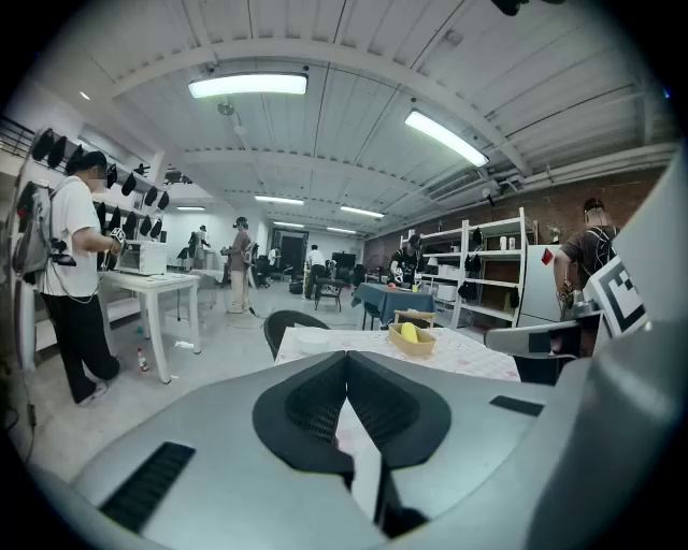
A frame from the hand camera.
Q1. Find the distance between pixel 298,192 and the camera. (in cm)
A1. Looks like 431.3 centimetres.

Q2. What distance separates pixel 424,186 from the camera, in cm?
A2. Pixel 424,186 sits about 328.8 centimetres away.

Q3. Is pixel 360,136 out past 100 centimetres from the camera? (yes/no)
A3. yes

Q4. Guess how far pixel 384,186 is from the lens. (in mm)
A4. Somewhere near 3621 millimetres.

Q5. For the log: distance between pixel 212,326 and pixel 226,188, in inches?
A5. Roughly 158.5 inches.

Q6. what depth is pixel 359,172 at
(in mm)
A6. Pixel 359,172 sits about 3082 millimetres away.

